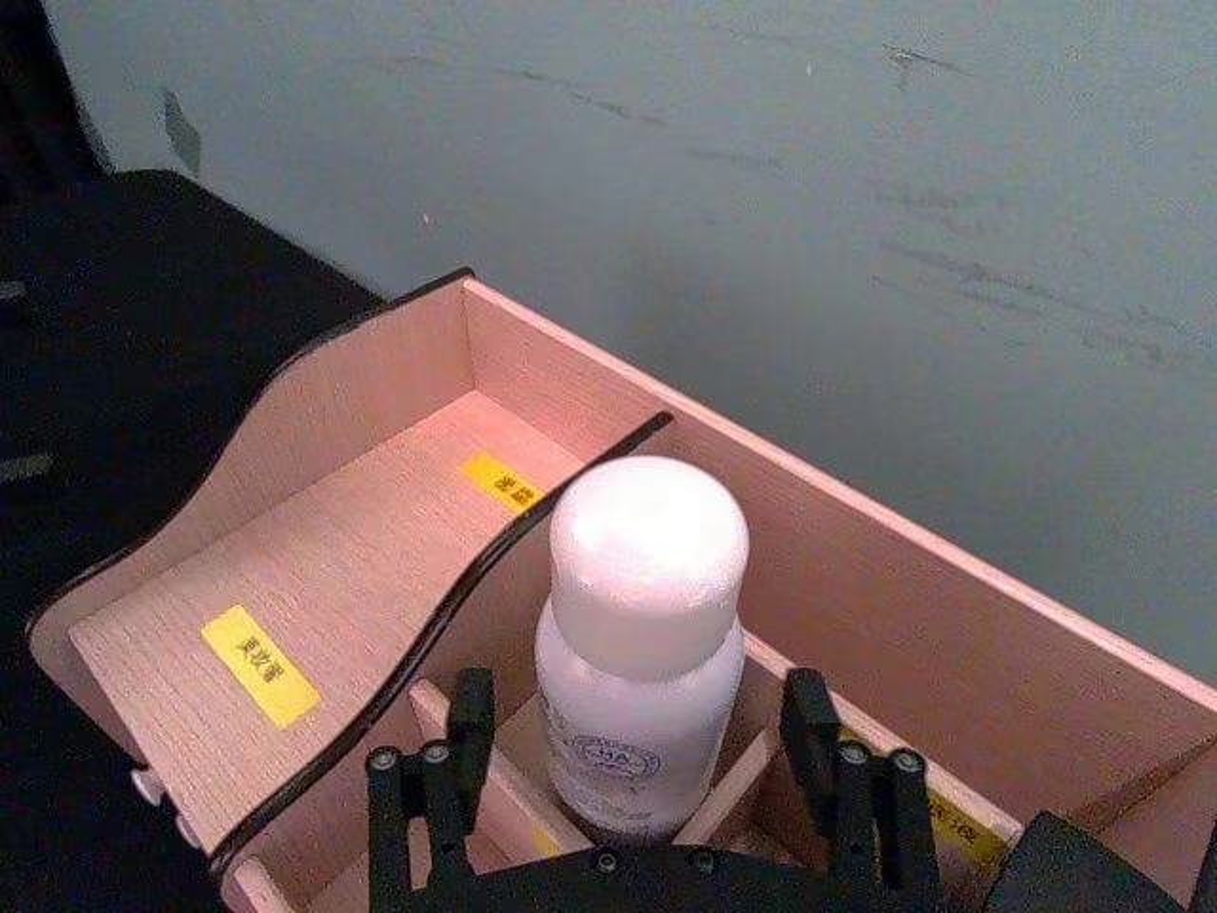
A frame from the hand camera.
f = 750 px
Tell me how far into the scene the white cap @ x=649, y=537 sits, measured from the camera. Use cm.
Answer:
About 12.7 cm from the camera.
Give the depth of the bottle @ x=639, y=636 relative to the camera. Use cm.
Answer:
Depth: 12.7 cm.
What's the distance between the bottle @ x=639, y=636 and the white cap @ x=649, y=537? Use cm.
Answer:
Approximately 1.7 cm.
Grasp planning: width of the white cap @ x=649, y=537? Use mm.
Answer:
Close to 32 mm.
